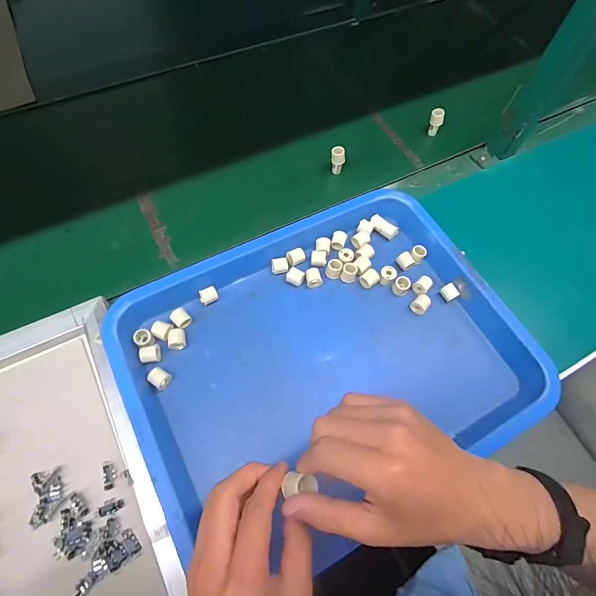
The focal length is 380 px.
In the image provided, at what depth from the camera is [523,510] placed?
261 mm

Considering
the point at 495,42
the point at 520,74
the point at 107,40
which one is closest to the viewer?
the point at 520,74

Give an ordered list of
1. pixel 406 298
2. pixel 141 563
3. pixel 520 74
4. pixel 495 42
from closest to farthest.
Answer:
1. pixel 141 563
2. pixel 406 298
3. pixel 520 74
4. pixel 495 42

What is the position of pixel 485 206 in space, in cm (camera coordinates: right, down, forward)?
(49.9, -24.3, 99.7)

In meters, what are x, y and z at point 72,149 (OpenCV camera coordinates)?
(-0.493, -0.325, 0.820)

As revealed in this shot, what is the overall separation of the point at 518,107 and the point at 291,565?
64.1 centimetres

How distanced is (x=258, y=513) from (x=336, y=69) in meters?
0.781

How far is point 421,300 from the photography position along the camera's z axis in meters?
0.472

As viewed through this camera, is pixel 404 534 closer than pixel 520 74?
Yes

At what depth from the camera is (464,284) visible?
18.97 inches

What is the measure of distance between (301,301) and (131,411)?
8.95 inches

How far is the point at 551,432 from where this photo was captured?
1257mm

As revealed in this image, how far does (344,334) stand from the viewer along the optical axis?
465mm

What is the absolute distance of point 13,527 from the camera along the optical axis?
37.5 cm

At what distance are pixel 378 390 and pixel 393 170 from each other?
1.202 ft

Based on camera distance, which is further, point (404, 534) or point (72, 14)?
point (72, 14)

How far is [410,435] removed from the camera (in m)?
0.238

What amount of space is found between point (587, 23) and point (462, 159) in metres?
0.210

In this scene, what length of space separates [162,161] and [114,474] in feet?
2.793

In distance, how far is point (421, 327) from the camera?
0.476 m

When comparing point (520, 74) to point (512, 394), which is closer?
point (512, 394)

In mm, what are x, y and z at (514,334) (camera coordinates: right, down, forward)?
(257, 43, 446)

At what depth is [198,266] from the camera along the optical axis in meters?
0.485
